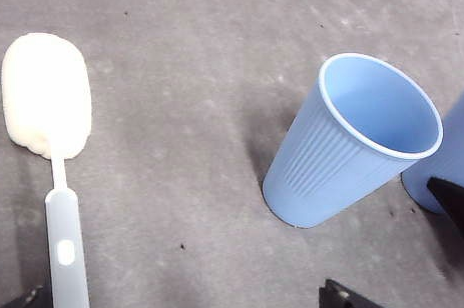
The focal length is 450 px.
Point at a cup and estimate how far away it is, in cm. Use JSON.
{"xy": [365, 124], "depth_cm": 28.8}
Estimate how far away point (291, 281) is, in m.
0.295
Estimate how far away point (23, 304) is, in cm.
11.4
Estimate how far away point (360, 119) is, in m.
0.288
